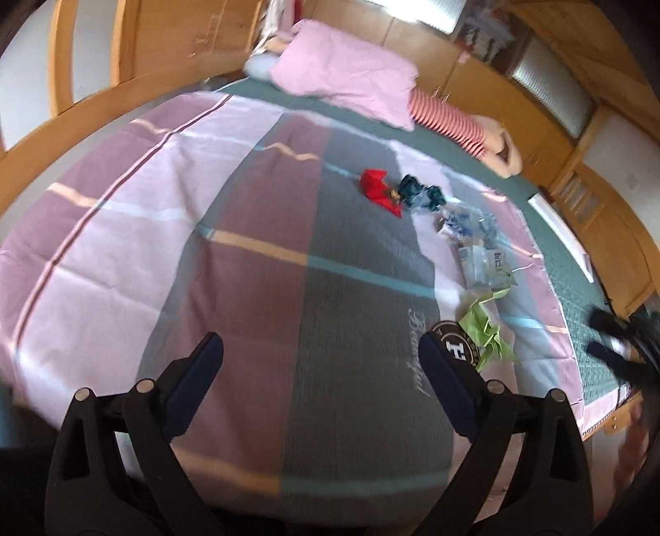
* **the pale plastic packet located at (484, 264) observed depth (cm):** 29.7
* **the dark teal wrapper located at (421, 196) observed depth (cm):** 33.6
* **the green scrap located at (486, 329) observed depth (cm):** 22.2
